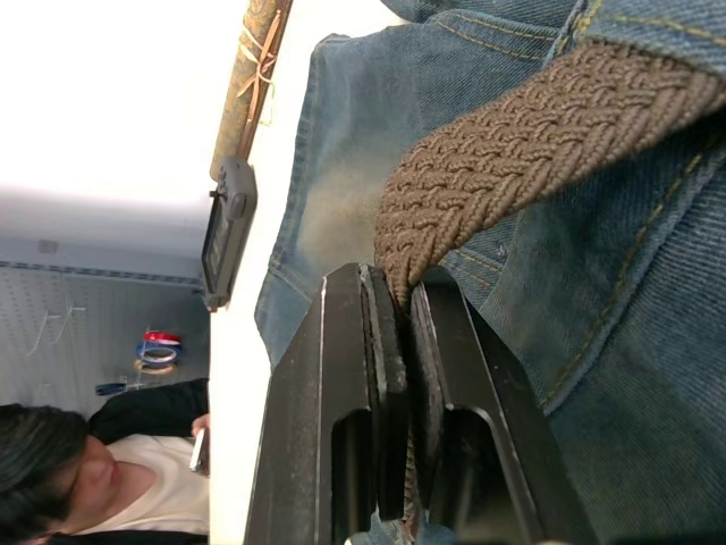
<question>How far do you reckon the spot at (656, 434) is from the spot at (675, 261), in mm?</question>
<answer>36 mm.</answer>
<question>Work out how far the spot at (267, 410) is from the spot at (608, 321). Measure in mm.</question>
<answer>74 mm.</answer>
<question>For this photo, is the spot at (601, 229) or the spot at (267, 410) closer to the camera?</question>
<answer>The spot at (267, 410).</answer>
<question>In this image, which is closer: the spot at (608, 321) or the spot at (455, 206)?</question>
<answer>The spot at (455, 206).</answer>
<question>So how far away from us is the spot at (675, 261) in this picture, in mm?</question>
<answer>81 mm.</answer>
<question>Distance from camera to the spot at (656, 434): does it exceed 48 mm? (yes/no)</question>
<answer>Yes.</answer>
